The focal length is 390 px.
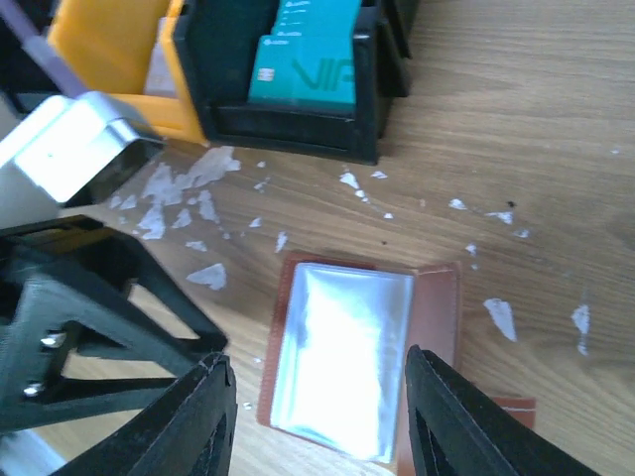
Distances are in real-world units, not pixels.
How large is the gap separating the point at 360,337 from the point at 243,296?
0.089 meters

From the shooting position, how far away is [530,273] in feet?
0.631

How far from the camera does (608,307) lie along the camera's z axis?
0.177m

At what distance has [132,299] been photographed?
0.291m

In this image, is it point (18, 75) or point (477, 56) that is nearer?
point (477, 56)

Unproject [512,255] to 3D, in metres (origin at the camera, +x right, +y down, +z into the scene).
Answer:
(0.099, 0.008, 0.197)

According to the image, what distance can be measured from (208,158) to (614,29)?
0.848ft

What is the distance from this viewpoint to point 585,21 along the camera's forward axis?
20.5cm

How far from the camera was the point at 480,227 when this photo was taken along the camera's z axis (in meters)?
0.206

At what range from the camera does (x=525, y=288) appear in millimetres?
192

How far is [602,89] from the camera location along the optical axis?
0.195 m

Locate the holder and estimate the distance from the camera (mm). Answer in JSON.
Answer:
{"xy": [347, 347], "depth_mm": 210}

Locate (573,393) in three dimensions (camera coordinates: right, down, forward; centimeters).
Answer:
(11.7, 7.0, 17.5)

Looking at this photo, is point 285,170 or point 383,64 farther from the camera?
point 285,170

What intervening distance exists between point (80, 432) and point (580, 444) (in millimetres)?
326

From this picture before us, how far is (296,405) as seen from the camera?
225mm

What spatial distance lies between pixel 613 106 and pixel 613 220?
5.9 centimetres

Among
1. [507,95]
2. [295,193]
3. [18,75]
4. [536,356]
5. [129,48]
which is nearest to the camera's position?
[536,356]
